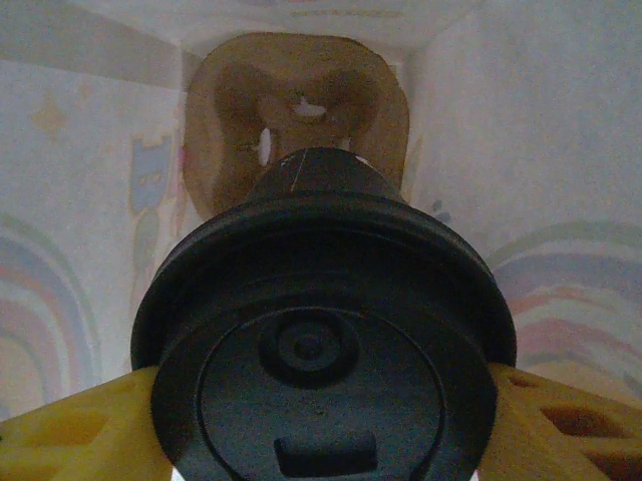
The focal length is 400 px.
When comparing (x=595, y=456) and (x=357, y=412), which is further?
(x=357, y=412)

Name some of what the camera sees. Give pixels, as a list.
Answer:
- holder (226,110)

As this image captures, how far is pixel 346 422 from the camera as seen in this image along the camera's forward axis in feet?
0.254

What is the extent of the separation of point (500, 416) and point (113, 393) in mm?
76

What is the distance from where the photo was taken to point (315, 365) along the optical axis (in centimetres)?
7.3

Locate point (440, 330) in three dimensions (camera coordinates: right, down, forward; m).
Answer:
(0.021, 0.015, 0.067)

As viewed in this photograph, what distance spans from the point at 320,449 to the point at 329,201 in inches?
2.01

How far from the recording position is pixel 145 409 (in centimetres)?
7.5

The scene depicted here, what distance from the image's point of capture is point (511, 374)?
8.3 cm

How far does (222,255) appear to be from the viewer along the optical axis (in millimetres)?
75

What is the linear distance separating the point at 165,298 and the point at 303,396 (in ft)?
0.109

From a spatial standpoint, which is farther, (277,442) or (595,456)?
(277,442)

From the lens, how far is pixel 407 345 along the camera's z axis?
0.229ft

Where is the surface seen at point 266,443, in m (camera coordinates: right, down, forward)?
(-0.010, 0.041, 0.079)

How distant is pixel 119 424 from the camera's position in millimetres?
66

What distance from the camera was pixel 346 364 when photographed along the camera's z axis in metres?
0.073

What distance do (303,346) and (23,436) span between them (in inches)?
1.89

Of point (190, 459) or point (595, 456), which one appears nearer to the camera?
point (595, 456)
